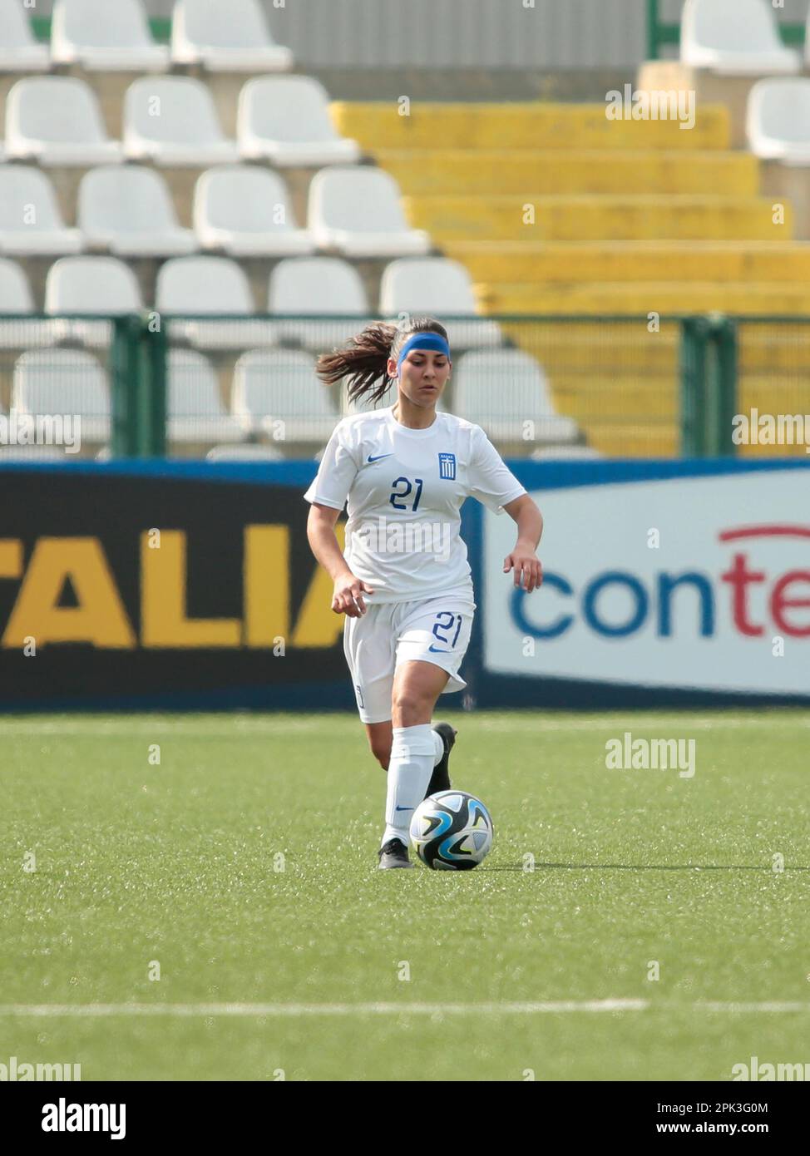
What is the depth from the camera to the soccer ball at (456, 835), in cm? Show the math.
Edge pixels: (409, 830), (493, 830)
Real size across the line of sight: about 29.6 cm
Size in pixels = 493 - 409 = 84 px
Focal length: about 1990 px
Depth = focal length * real size / size in pixels = 1990 * 29.6 / 84 = 701.2 cm
